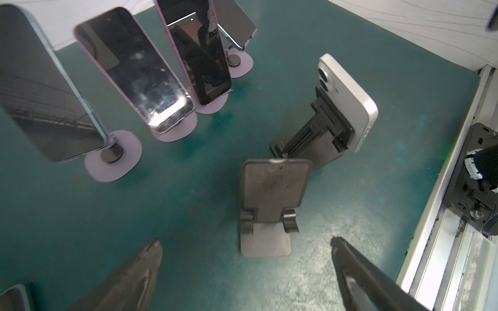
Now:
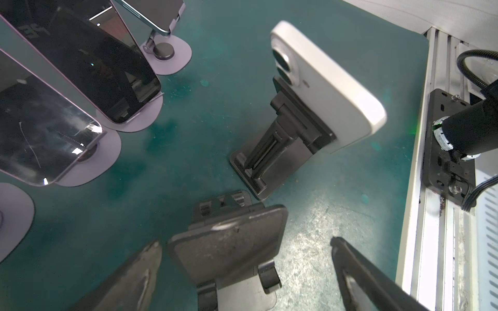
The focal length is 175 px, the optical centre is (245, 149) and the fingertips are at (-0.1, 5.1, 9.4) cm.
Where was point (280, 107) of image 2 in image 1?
[318, 108]
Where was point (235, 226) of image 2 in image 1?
[280, 163]
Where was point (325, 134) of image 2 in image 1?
[347, 129]
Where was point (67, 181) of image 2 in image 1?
[162, 137]
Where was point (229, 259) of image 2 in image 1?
[269, 192]
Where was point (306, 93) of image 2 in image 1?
[336, 97]
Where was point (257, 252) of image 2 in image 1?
[287, 196]
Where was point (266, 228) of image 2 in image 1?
[297, 174]
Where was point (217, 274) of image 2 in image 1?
[258, 204]
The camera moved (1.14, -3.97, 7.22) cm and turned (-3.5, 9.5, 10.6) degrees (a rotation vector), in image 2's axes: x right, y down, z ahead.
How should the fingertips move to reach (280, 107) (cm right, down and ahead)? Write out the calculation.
Match in image 1: (318, 108)
Lens distortion: small
Corrected for the turn = (318, 108) rotated by (3.5, -9.5, -10.6) degrees = (278, 89)
Disparity in y = 89 - 107 = -18 px
Pixels from centre = 89 - 149 = -60 px
Depth = (focal length * move down - pixels from centre * move ahead) / disparity = (175 * (-3.97) - (-60) * 7.22) / (-18) = (-694.75 - (-433.2)) / (-18) = -261.55 / (-18) = 14.5 cm
Right of the camera ≈ 2.9 cm
Down from the camera ≈ -3.3 cm
Offset = (right, down, depth) - fingertips = (2.9, -3.3, 14.5) - (-0.1, 5.1, 9.4) = (3.0, -8.4, 5.1) cm
If I closed now, would that point be between the fingertips? no
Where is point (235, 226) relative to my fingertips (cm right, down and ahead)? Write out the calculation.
Match in image 1: (280, 163)
Lens distortion: small
Corrected for the turn = (280, 163) rotated by (3.5, -9.5, -10.6) degrees = (252, 148)
Disparity in y = 148 - 226 = -78 px
Pixels from centre = 148 - 149 = -1 px
Depth = (focal length * move down - pixels from centre * move ahead) / disparity = (175 * (-3.97) - (-1) * 7.22) / (-78) = (-694.75 - (-7.22)) / (-78) = -687.53 / (-78) = 8.8 cm
Right of the camera ≈ -0.5 cm
Down from the camera ≈ 3.6 cm
Offset = (right, down, depth) - fingertips = (-0.5, 3.6, 8.8) - (-0.1, 5.1, 9.4) = (-0.4, -1.5, -0.6) cm
If I closed now, would that point be between the fingertips? maybe
